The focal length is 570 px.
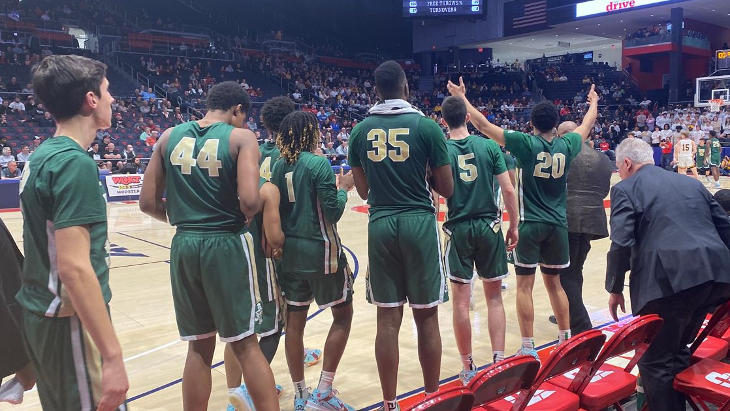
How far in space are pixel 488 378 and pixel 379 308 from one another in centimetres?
99

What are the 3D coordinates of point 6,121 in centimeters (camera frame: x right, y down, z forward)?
(-1078, -254, 1766)

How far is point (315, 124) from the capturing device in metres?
3.48

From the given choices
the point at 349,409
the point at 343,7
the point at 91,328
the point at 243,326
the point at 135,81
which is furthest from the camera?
the point at 343,7

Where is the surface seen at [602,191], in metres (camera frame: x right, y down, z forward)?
(1.90, -0.11, 4.51)

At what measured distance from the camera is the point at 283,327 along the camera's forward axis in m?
3.44

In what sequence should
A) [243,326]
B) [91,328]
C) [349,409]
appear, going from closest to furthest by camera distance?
[91,328] < [243,326] < [349,409]

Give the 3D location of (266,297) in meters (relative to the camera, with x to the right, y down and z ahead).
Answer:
(-0.52, 0.48, 3.04)

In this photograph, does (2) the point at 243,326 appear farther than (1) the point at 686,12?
No

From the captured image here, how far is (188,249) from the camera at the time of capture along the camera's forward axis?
2693mm

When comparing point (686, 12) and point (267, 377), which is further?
point (686, 12)

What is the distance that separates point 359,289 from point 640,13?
23770 mm

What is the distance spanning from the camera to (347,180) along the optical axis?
3.63m

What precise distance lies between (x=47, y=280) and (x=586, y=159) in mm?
3904

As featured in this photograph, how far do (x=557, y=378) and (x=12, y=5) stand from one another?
94.7 feet

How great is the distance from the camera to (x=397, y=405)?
3.22 metres

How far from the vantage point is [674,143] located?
19327 mm

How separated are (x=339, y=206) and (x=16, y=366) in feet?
5.78

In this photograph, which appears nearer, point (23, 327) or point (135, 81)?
point (23, 327)

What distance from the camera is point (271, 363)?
13.5ft

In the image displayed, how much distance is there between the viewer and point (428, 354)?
3.13 meters

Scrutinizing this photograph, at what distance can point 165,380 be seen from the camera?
3.94 m

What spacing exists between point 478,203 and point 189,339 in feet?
6.29
